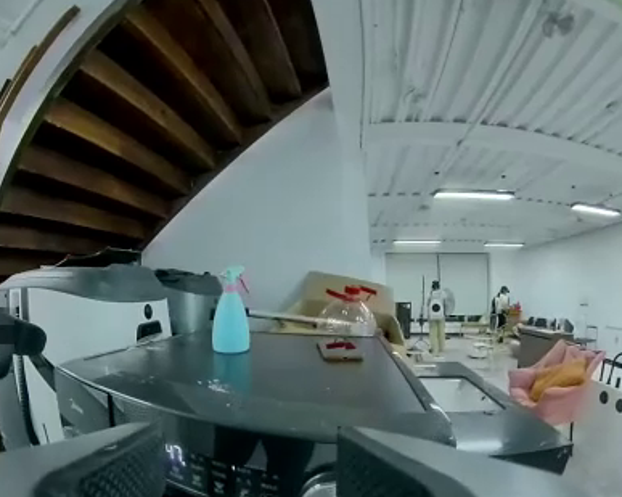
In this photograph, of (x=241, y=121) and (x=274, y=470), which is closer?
(x=274, y=470)

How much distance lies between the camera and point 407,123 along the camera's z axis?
2512 millimetres

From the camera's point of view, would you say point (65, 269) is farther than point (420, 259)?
No

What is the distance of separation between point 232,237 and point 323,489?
1.778 metres

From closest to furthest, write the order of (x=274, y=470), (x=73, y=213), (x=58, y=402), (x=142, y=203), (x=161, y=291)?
(x=274, y=470) < (x=58, y=402) < (x=161, y=291) < (x=73, y=213) < (x=142, y=203)

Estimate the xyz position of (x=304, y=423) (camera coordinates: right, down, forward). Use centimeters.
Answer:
(0.1, 16.3, 19.1)

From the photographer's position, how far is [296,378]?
12.56 inches

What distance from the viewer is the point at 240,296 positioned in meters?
0.502

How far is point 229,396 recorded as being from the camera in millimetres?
236

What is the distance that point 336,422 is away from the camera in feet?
0.644

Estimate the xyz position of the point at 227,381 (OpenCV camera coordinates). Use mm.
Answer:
(-112, 184, 285)

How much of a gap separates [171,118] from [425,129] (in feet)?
7.855

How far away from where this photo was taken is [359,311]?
974 mm

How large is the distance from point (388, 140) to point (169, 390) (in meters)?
2.820

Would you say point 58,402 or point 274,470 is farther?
point 58,402

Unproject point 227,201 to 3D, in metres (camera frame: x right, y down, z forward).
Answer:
(-0.629, -0.378, 1.814)

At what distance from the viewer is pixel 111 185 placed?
1.247 meters

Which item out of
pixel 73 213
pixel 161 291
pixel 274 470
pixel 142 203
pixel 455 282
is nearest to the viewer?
pixel 274 470

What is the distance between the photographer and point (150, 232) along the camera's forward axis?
1800mm

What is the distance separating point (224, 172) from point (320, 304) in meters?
1.252

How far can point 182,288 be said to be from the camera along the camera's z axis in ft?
3.854

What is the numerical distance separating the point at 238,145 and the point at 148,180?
0.730m

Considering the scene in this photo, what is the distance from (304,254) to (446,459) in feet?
5.716
